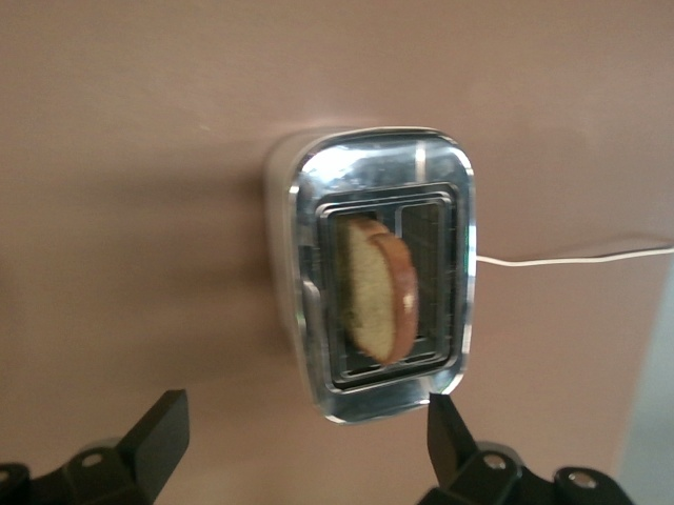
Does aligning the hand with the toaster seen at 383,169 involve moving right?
Yes.
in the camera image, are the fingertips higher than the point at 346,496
Yes.
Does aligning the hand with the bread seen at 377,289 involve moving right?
Yes.
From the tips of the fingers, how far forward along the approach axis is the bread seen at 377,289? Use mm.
128 millimeters.
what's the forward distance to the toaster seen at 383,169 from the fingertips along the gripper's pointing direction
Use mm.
149 millimeters.
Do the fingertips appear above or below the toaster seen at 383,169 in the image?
Below.
